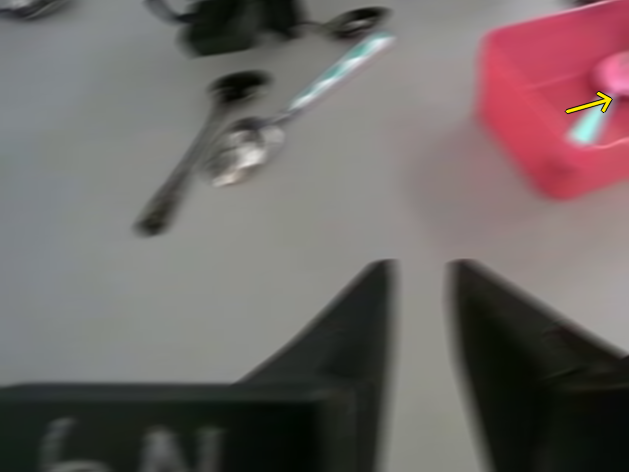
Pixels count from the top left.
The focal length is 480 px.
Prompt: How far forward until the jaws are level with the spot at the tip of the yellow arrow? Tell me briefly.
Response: Something like 286mm.

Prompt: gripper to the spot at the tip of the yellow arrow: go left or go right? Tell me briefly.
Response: Should be right.

